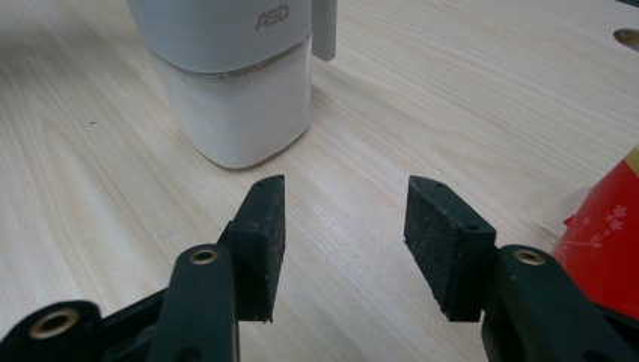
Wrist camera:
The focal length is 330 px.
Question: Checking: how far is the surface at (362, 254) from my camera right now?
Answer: 16.3 cm

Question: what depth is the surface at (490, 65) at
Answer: 27.5 cm

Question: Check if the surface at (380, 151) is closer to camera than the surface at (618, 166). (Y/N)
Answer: N

